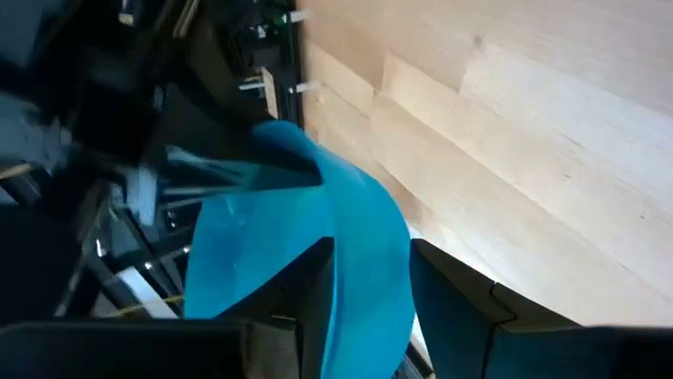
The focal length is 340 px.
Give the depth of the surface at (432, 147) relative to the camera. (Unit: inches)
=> 13.4 inches.
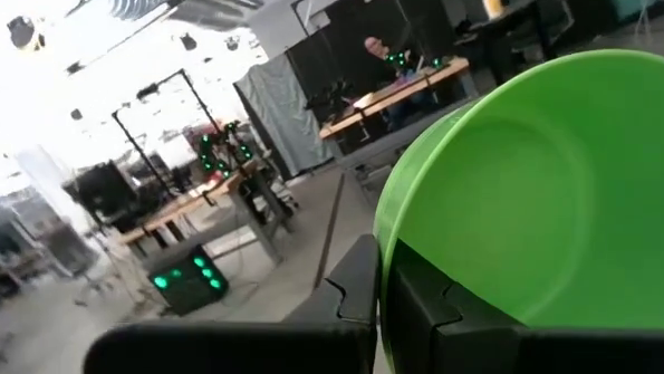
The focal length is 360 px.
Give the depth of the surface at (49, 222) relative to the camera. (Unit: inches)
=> 160.2 inches.
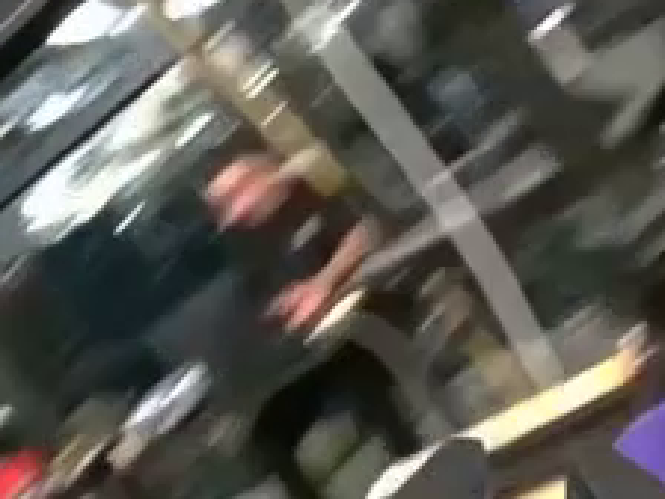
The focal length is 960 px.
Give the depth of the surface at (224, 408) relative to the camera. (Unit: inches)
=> 98.7 inches.
